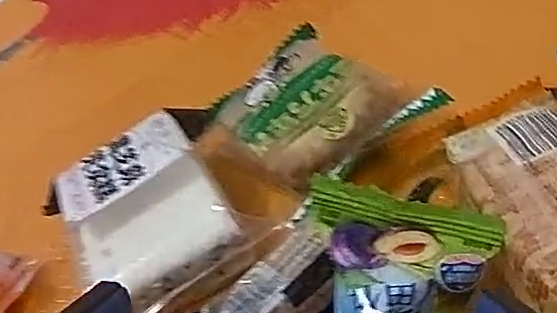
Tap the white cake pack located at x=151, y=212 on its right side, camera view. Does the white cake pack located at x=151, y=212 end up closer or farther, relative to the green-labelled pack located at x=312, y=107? farther
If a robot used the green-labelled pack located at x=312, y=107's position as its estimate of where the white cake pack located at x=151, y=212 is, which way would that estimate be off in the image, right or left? right
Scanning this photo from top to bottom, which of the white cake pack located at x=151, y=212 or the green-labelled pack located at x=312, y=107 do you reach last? the white cake pack
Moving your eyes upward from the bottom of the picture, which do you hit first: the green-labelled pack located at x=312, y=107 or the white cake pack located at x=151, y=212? the white cake pack
